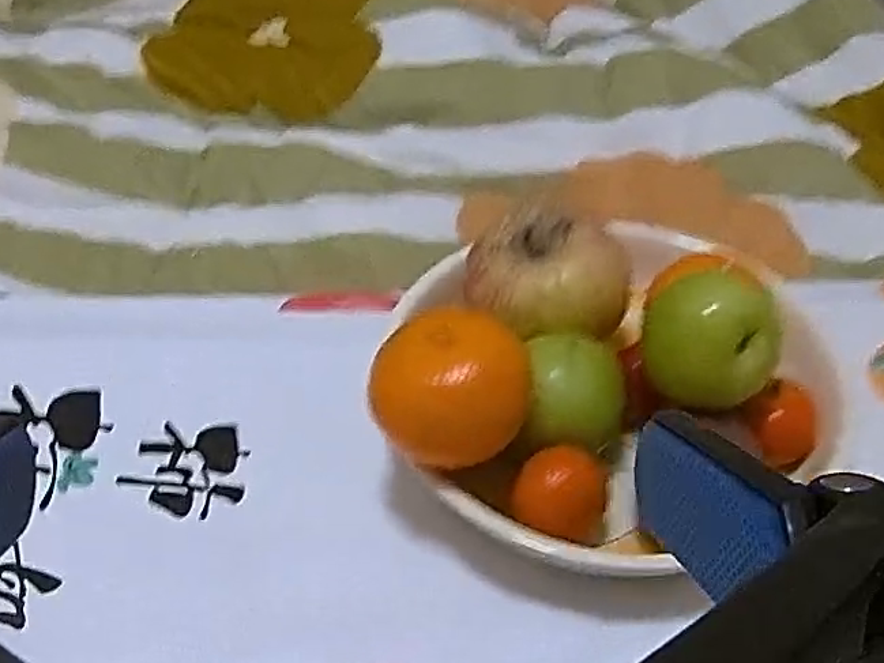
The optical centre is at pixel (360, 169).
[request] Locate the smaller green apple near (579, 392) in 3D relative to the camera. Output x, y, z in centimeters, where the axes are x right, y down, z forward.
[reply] (9.2, 7.3, 36.8)
